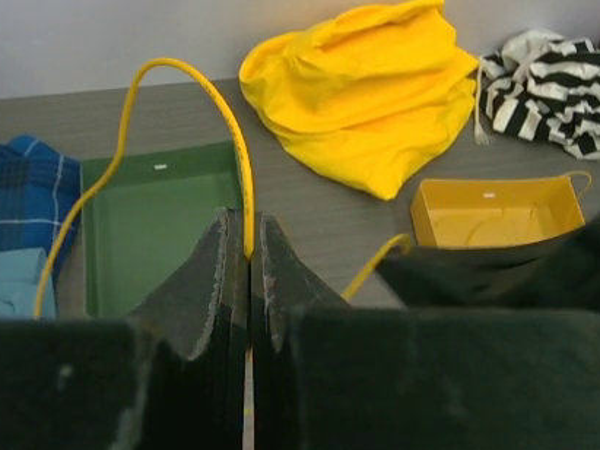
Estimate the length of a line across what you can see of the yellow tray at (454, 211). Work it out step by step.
True span ≈ 19.4 cm
Edge pixels: (412, 215), (580, 209)
Apparent span = √((580 - 412)² + (215 - 209)²) = 168 px
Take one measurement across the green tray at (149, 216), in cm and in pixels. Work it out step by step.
True span ≈ 22.0 cm
Edge pixels: (86, 276), (223, 142)
Apparent span = √((223 - 86)² + (276 - 142)²) = 192 px
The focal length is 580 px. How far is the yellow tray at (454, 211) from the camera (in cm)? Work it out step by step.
Depth = focal length × true span / apparent span = 580 × 19.4 / 168 = 67.0 cm
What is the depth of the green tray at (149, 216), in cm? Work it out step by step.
Depth = focal length × true span / apparent span = 580 × 22.0 / 192 = 66.5 cm
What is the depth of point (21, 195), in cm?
64.5
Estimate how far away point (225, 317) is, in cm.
7.9
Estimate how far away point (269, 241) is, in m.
0.12
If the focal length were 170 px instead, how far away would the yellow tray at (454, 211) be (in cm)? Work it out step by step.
Depth = focal length × true span / apparent span = 170 × 19.4 / 168 = 19.6 cm
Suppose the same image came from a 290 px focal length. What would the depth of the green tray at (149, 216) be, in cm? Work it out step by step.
Depth = focal length × true span / apparent span = 290 × 22.0 / 192 = 33.2 cm
